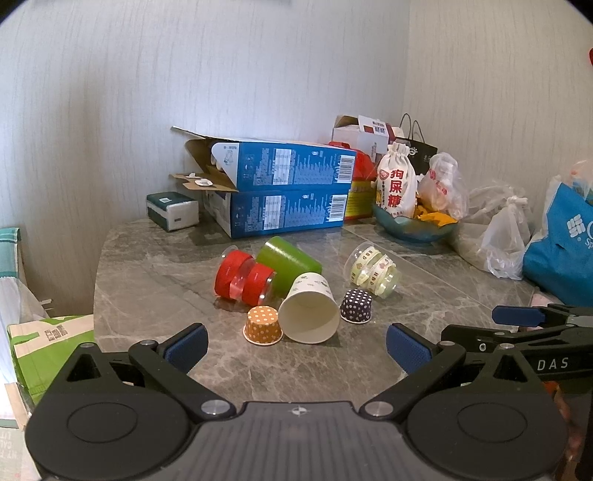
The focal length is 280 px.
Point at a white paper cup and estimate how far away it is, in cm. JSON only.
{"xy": [310, 311], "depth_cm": 30.5}
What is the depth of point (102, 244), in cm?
61.9
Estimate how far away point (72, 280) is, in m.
0.595
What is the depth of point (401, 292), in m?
0.444
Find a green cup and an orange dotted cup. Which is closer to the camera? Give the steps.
Green cup: at (278, 254), depth ≈ 38.8 cm
Orange dotted cup: at (262, 329), depth ≈ 30.5 cm
Depths: 30.5 < 38.8
Closer to the camera: orange dotted cup
